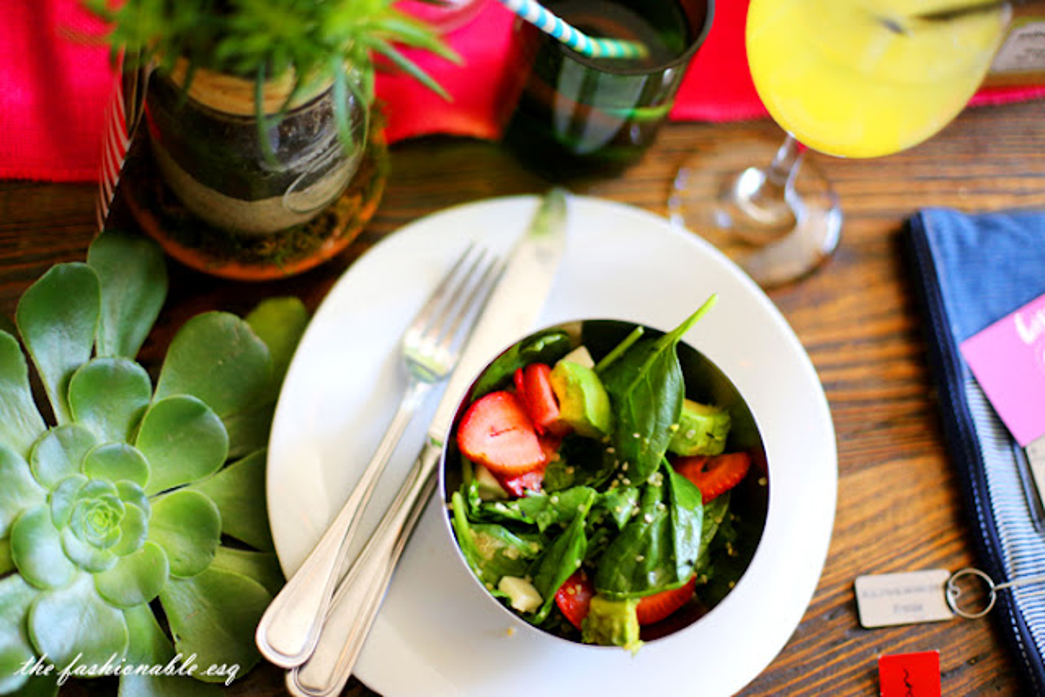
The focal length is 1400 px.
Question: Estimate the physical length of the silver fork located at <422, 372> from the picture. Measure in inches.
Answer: 7.5 inches.

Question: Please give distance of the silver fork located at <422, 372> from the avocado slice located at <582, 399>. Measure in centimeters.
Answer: 7.6 centimeters.

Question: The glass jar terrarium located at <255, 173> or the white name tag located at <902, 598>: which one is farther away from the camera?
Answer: The white name tag.

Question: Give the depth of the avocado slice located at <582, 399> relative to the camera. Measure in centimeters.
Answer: 55.1 centimeters.

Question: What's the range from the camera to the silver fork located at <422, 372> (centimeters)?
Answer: 58.7 centimeters.

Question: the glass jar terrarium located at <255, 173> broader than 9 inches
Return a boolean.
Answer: False

